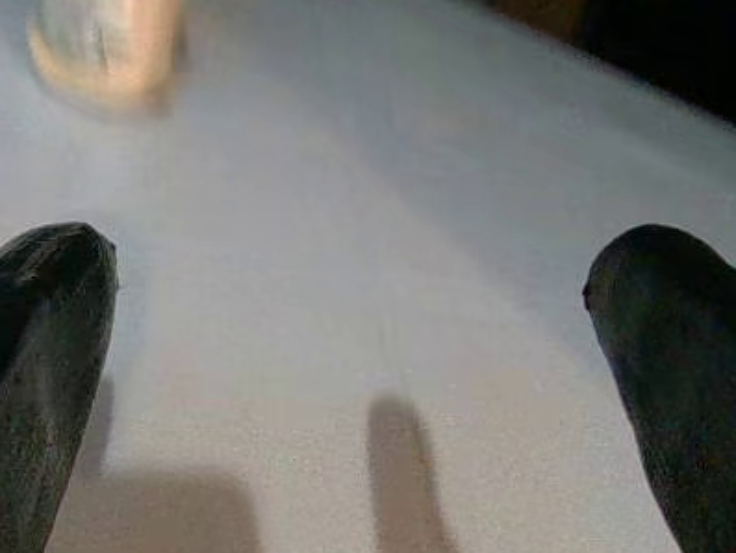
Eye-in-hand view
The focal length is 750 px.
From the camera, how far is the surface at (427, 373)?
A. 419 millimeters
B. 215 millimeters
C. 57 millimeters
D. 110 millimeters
B. 215 millimeters
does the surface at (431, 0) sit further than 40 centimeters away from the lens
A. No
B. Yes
B. Yes
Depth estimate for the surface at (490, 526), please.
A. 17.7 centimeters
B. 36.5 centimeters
A. 17.7 centimeters
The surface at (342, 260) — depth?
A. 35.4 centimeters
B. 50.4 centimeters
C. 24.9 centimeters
C. 24.9 centimeters
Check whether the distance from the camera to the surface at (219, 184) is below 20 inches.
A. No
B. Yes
B. Yes
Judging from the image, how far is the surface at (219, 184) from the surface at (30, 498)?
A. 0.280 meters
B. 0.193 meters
B. 0.193 meters
